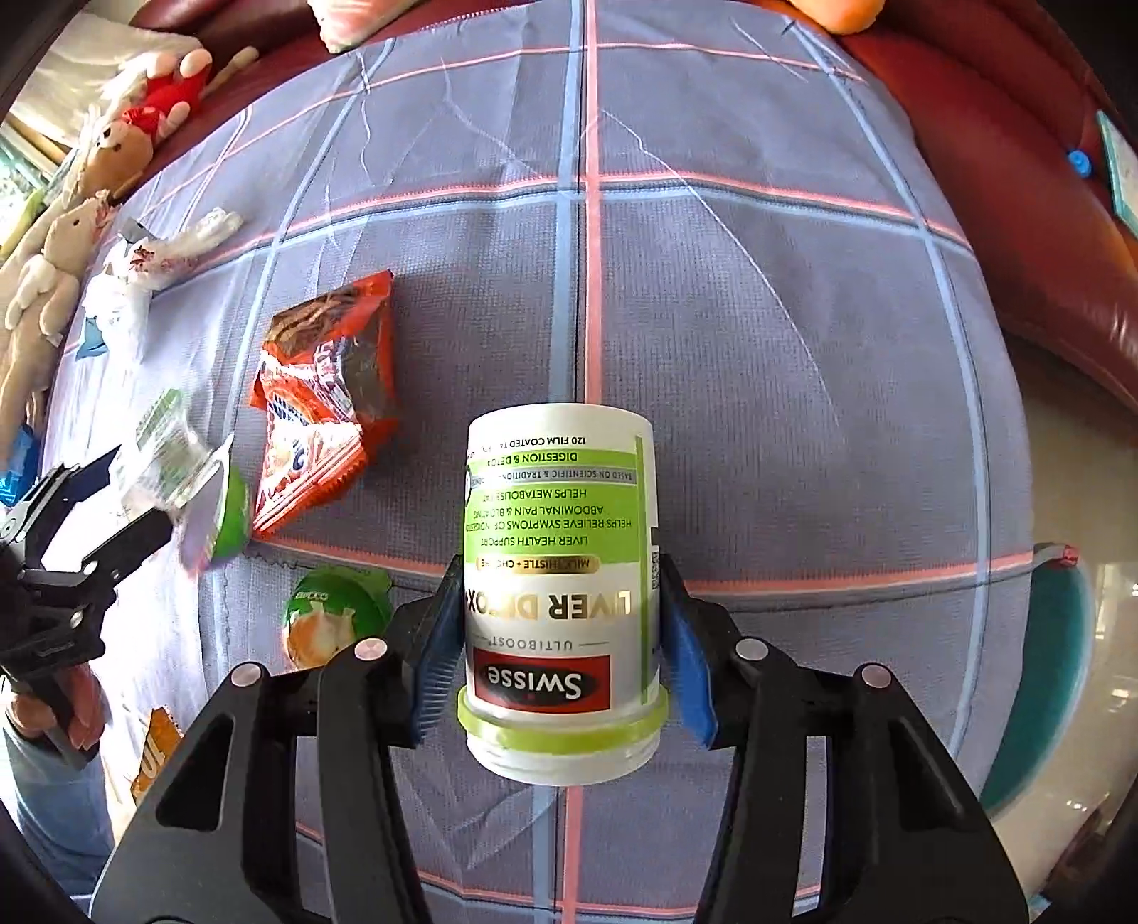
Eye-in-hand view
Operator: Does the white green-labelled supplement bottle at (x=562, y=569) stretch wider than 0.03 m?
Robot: yes
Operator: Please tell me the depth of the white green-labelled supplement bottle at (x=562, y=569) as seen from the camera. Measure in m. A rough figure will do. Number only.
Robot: 0.09
